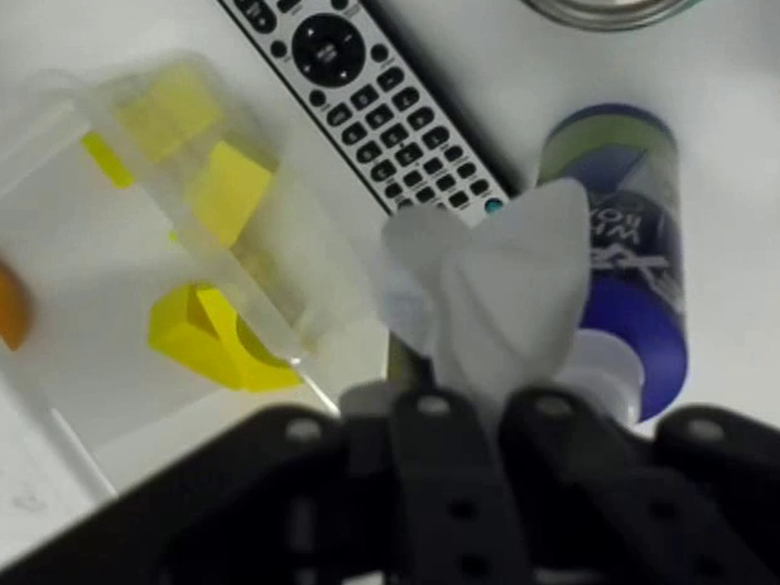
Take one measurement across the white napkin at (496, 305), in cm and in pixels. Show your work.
Physical size ~ 3.4 cm
Opposite edges: (387, 325), (587, 289)
Size in pixels = sqrt((587 - 387)**2 + (325 - 289)**2) = 203 px
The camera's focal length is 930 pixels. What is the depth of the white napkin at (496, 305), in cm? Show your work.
Distance from the camera = focal length * physical size / size in pixels = 930 * 3.4 / 203 = 15.6 cm
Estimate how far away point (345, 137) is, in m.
0.374
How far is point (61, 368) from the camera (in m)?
0.528
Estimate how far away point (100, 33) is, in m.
0.416
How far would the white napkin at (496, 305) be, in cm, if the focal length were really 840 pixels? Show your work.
Distance from the camera = focal length * physical size / size in pixels = 840 * 3.4 / 203 = 14.1 cm
